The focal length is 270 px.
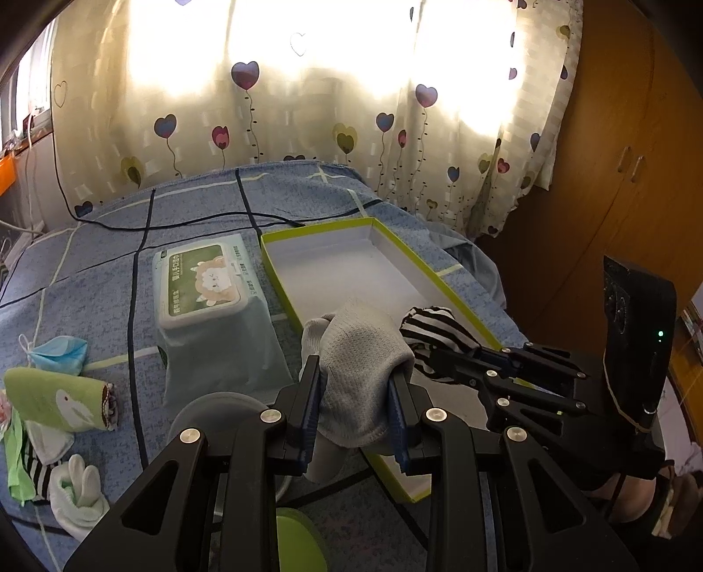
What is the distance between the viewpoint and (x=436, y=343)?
180 mm

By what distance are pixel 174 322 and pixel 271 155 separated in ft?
1.595

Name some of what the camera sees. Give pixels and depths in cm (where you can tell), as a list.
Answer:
- black cable (176,222)
- blue face mask (59,354)
- blue patterned sheet (88,273)
- grey sock (365,352): 11.1 cm
- wooden wardrobe (615,154)
- white glove (77,489)

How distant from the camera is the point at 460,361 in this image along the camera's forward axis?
164 millimetres

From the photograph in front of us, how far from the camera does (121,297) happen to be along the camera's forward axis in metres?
0.221

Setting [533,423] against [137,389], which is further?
[137,389]

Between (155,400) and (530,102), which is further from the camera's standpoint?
(530,102)

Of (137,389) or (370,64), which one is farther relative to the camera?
(370,64)

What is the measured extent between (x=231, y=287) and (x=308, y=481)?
0.146 metres

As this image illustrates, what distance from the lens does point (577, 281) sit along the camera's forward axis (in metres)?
0.663

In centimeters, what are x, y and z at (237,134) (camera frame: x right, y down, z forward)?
(-22.8, -32.9, 44.9)

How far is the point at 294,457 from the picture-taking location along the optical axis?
65 mm

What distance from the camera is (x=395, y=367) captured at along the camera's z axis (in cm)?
10.7

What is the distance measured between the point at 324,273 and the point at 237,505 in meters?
0.264

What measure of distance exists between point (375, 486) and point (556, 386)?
143 millimetres

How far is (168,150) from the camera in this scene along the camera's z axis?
369 mm

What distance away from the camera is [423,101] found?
21.62 inches

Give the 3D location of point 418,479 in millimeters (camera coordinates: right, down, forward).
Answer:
(51, 136, 161)
